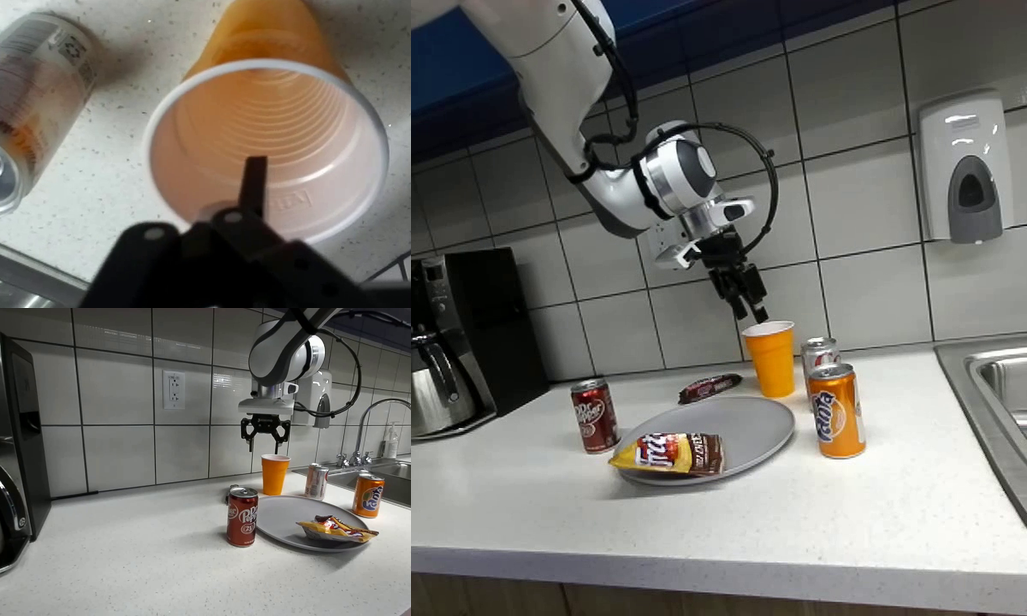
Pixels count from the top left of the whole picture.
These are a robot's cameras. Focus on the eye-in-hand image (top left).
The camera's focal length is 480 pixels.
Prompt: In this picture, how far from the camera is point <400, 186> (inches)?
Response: The depth is 13.0 inches.

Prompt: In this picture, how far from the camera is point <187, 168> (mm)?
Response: It's 202 millimeters away.

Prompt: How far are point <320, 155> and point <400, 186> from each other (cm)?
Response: roughly 14.8 centimeters

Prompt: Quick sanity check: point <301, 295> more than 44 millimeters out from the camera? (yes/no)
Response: yes

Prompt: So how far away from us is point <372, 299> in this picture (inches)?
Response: Depth: 3.1 inches.

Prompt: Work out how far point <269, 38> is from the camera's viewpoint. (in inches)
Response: Around 6.9 inches.

